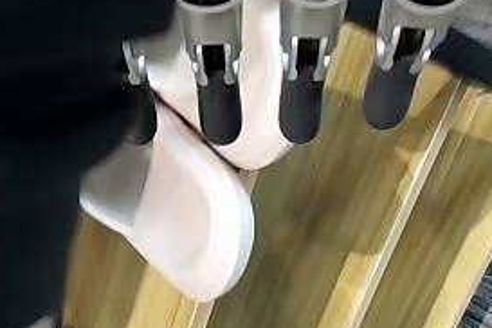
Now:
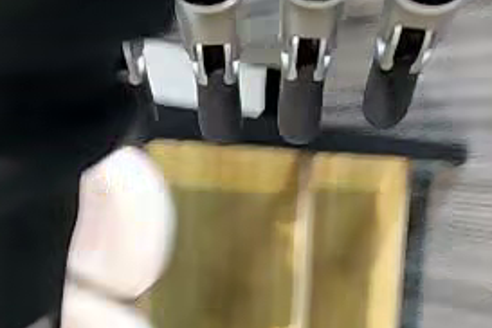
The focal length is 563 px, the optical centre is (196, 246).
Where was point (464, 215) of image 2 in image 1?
out of view
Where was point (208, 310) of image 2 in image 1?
[292, 215]
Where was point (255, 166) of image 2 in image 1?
hidden
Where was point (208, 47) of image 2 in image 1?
on the gripper
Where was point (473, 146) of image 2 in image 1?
out of view
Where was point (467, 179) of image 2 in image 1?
out of view
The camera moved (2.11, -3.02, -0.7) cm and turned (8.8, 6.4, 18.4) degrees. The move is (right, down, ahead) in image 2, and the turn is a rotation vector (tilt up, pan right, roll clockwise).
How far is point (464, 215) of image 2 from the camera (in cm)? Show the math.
Match in image 1: out of view, so can't triangulate
Depth ≈ 68.1 cm
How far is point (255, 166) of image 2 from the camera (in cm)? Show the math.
Match in image 1: hidden, so can't triangulate
Depth ≈ 52.9 cm
